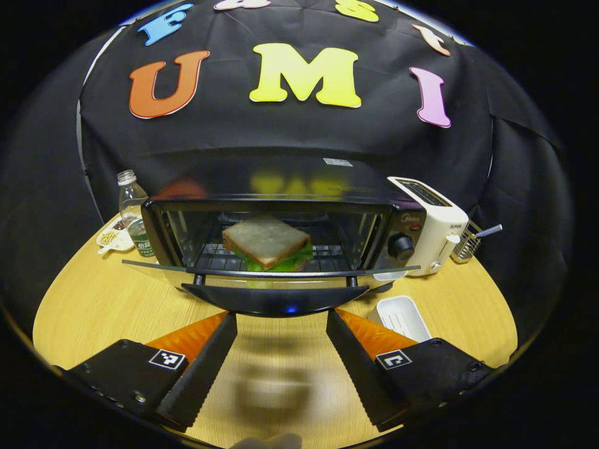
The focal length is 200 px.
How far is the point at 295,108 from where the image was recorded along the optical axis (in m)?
0.480

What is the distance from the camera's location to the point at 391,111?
1.615ft

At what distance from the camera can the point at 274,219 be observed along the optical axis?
31.9cm

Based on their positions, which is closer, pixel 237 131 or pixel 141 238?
pixel 141 238

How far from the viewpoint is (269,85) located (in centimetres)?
43.8

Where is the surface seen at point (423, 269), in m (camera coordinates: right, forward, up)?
(0.232, 0.308, -0.091)

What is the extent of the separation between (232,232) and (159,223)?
0.114 metres

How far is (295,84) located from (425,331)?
0.694 metres

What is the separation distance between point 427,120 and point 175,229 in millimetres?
789

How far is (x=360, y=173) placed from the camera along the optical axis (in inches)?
11.03

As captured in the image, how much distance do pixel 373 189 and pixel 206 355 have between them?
0.764 ft

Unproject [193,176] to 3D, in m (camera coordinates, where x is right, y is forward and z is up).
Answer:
(-0.141, 0.234, 0.074)

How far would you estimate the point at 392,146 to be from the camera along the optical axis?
0.547 m

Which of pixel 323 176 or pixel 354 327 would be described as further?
pixel 323 176

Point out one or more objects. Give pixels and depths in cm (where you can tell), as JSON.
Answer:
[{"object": "water bottle", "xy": [131, 206]}, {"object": "wire basket", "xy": [466, 246]}, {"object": "white toaster", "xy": [428, 221]}, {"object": "round wooden table", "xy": [94, 305]}, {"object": "black electric oven", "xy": [287, 184], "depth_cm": 21.0}, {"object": "glass door", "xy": [271, 283]}]

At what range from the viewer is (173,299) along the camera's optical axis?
0.821 feet

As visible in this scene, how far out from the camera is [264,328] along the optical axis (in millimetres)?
233

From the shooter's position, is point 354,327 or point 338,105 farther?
point 338,105
